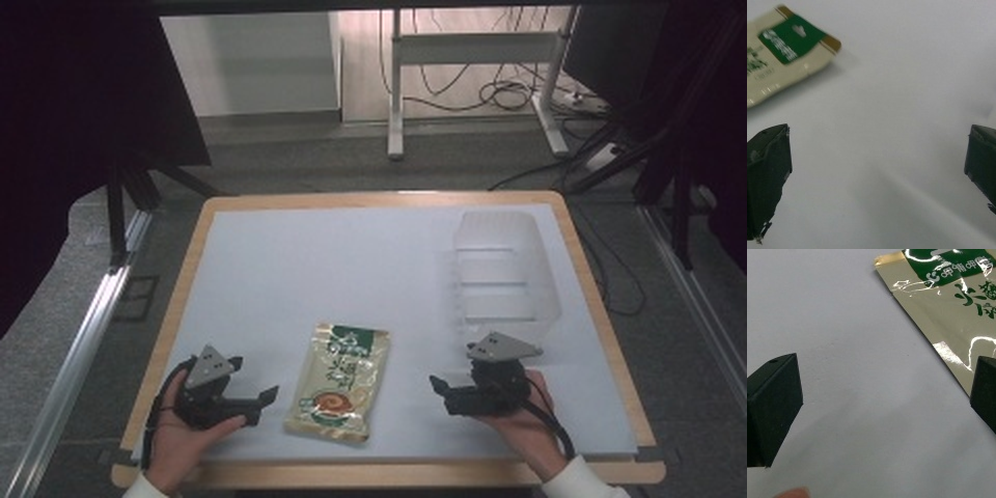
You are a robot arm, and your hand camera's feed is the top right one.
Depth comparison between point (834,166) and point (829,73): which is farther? Point (829,73).
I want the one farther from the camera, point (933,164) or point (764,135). Point (933,164).
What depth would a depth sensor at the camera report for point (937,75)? Roughly 21 cm.
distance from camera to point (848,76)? Roughly 20 cm.
